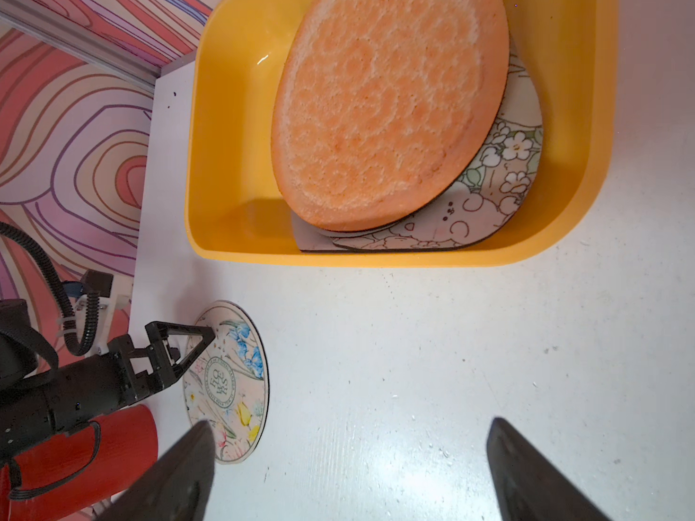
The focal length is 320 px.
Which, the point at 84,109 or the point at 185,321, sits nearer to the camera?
the point at 185,321

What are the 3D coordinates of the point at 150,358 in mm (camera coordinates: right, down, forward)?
(-207, 96, 342)

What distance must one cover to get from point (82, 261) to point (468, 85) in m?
0.66

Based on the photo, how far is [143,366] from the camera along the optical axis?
0.35 meters

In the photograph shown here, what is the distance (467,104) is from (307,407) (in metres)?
0.28

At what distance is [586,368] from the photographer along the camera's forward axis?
0.19 m

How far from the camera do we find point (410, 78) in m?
0.23

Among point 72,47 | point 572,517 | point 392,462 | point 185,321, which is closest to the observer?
point 572,517

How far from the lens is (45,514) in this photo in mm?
392

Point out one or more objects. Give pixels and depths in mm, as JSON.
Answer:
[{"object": "textured orange coaster", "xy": [385, 99], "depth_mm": 247}, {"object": "red pot", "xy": [73, 464], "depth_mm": 416}]

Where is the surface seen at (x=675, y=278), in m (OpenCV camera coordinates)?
(0.179, 0.009, 0.168)

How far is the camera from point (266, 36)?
0.35 meters

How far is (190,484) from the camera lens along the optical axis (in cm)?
7.8

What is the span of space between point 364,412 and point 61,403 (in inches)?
10.78

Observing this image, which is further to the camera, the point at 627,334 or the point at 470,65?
the point at 470,65

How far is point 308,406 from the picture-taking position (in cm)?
31.6

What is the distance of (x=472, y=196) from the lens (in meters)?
0.21

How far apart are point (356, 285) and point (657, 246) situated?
0.676 ft
